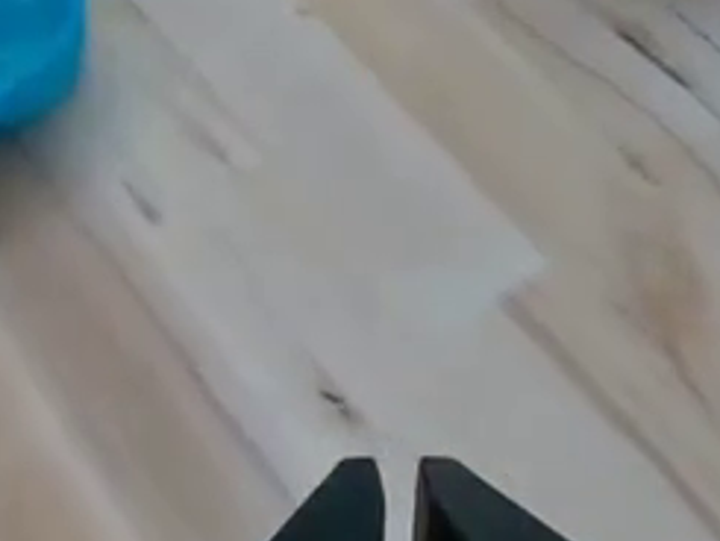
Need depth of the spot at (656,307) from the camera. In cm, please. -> about 26.1 cm
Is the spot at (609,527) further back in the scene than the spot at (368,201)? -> nope
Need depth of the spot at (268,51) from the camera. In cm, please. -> about 29.0 cm
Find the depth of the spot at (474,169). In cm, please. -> about 27.7 cm
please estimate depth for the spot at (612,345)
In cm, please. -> about 25.3 cm
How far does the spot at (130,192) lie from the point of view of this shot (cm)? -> about 25.8 cm
